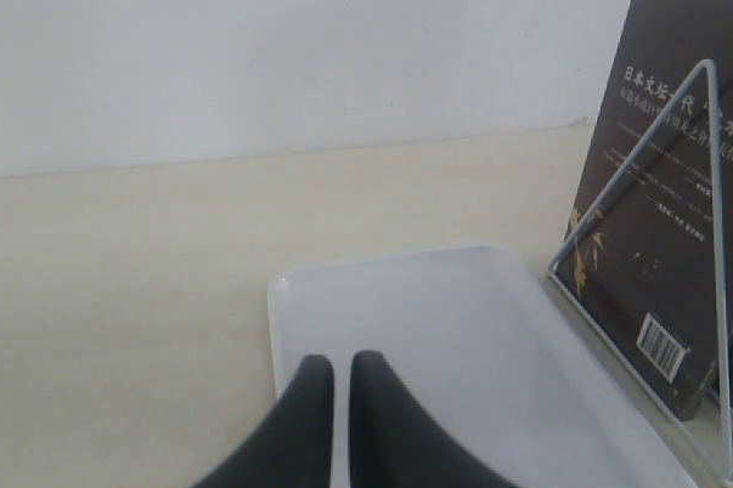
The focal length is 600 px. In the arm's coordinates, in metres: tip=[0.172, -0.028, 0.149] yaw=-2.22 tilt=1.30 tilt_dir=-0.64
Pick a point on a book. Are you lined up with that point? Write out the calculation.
Book: pixel (648, 182)
Where the gripper would land if lowered vertically: below the image
Gap right in the image ≈ 0.176 m
Gap up in the image ≈ 0.236 m
Image right, in the arm's axes = (cos(yaw), sin(yaw)) = (cos(-2.22), sin(-2.22)) = (-0.605, -0.797)
Image up, in the arm's axes = (-sin(yaw), cos(yaw)) = (0.797, -0.605)
Move = gap right × image right + gap up × image up = 0.176 × (-0.605, -0.797) + 0.236 × (0.797, -0.605) = (0.082, -0.283) m
Target = tip + move = (0.172, -0.028) + (0.082, -0.283) = (0.254, -0.311) m
Length of the move = √(0.082² + (-0.283)²) = 0.295 m
Lined up (within 0.02 m)? 0.295 ≥ 0.02, so no
